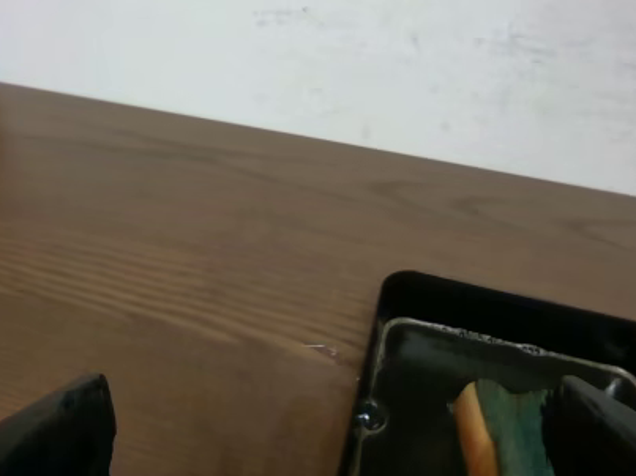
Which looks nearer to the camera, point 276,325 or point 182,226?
point 276,325

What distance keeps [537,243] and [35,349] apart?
16.16 inches

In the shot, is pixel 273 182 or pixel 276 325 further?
pixel 273 182

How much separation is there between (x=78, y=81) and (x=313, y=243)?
1.371 ft

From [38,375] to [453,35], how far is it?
47.5cm

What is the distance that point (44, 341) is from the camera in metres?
0.31

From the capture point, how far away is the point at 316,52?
56.2 centimetres

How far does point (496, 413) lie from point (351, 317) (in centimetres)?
11.9

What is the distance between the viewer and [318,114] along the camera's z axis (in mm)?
600

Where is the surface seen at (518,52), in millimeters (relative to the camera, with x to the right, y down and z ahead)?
(209, -193, 520)

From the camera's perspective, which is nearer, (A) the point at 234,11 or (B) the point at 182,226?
(B) the point at 182,226

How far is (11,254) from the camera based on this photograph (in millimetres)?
375

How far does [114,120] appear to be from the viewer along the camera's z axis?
0.60 m

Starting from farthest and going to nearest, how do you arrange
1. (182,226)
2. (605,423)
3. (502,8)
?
(502,8) → (182,226) → (605,423)

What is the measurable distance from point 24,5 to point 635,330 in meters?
0.70

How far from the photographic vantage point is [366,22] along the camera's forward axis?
1.750 ft

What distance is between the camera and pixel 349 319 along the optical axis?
0.36m

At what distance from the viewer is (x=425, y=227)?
0.47 metres

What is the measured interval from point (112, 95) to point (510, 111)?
48.0 cm

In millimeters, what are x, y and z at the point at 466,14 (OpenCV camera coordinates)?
(152, -228, 511)

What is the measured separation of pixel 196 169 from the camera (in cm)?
51.9

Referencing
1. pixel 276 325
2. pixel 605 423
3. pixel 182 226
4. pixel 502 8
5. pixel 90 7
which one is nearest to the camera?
pixel 605 423

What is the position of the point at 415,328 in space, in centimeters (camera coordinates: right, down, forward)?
(6.6, 6.1, 34.7)
